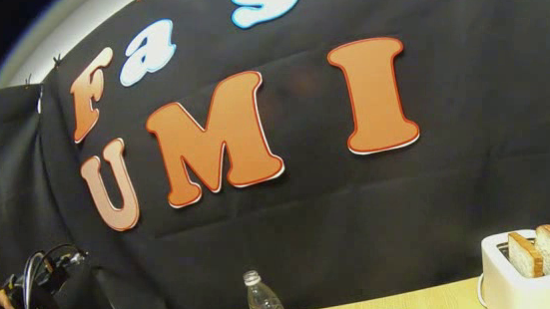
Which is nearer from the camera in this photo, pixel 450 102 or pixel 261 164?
pixel 450 102

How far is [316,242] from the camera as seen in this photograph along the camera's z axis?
0.717 meters

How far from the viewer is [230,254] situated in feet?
2.608

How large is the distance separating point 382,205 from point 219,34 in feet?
2.146

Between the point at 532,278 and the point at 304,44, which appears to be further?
the point at 304,44

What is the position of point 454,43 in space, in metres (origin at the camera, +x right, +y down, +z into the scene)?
(0.358, -0.313, 0.614)

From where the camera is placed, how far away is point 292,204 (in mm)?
731

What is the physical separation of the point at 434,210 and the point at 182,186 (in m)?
0.630

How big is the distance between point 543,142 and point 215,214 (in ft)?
2.678

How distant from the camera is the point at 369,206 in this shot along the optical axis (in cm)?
67.4

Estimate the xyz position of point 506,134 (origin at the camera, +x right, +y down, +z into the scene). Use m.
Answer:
(0.490, -0.080, 0.573)

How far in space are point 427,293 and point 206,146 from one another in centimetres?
66.1

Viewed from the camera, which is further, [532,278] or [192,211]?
[192,211]

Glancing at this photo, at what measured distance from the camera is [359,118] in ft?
2.229

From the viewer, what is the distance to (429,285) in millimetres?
629

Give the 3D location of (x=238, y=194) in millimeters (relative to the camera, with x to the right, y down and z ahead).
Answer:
(-90, 103, 773)

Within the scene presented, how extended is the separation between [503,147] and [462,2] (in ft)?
1.401

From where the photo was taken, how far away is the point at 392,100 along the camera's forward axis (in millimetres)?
657

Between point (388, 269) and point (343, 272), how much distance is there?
0.110 m

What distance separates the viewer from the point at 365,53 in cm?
67.5

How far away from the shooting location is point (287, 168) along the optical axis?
28.80 inches
